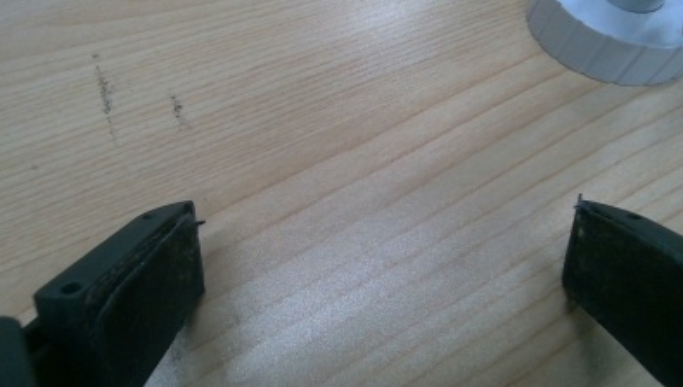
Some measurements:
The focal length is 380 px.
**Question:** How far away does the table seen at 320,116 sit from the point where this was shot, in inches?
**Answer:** 4.7 in

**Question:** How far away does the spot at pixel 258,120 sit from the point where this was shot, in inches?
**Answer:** 4.7 in

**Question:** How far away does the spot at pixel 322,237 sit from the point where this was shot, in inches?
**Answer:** 4.0 in

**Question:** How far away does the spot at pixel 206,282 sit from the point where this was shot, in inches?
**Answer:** 3.8 in

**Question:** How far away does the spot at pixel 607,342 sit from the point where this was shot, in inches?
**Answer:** 3.4 in

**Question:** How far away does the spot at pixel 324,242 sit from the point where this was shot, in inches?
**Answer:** 3.9 in

